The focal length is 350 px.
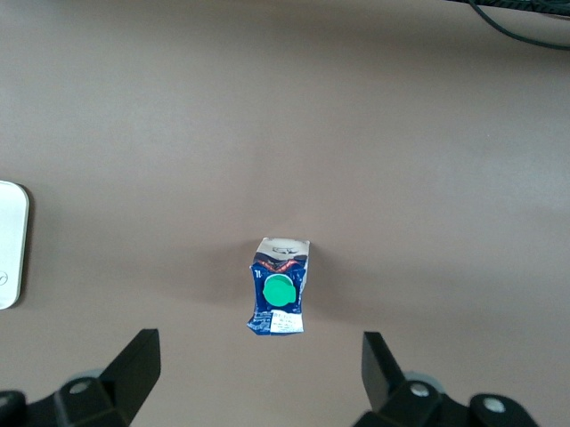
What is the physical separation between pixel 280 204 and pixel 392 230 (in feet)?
0.599

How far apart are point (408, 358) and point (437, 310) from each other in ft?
0.307

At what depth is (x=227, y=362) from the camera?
22.94 inches

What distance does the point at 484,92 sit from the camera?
515 millimetres

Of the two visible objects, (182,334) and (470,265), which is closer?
(470,265)

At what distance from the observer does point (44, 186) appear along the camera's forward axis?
0.571 meters

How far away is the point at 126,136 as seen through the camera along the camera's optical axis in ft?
1.820

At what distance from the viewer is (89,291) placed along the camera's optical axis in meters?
0.585

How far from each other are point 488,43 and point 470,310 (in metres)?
0.411

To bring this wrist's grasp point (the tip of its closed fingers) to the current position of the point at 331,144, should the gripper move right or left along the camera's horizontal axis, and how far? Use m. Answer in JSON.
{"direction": "right", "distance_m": 0.080}

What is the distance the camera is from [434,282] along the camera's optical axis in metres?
0.548

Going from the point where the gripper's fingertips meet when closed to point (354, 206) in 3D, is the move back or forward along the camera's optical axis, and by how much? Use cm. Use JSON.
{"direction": "forward", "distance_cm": 38.0}

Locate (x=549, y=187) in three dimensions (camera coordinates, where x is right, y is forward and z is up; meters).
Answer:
(0.401, 0.523, 0.042)

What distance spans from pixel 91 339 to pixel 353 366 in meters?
0.452

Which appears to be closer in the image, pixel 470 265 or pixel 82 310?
pixel 470 265

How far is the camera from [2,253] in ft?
1.877

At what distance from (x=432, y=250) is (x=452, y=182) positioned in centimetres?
11.0

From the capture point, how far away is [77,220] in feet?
1.882

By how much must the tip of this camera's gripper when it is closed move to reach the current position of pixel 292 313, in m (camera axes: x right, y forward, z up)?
(0.017, 0.214, -0.049)

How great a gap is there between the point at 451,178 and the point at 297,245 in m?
0.259

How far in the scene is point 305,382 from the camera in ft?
1.896

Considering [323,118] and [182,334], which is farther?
[182,334]

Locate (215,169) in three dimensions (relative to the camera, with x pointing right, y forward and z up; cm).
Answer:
(-11.5, 55.2, 7.3)

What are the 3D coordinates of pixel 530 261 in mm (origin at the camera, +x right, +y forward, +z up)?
(382, 536, -73)

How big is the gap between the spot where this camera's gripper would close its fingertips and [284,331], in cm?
22.4
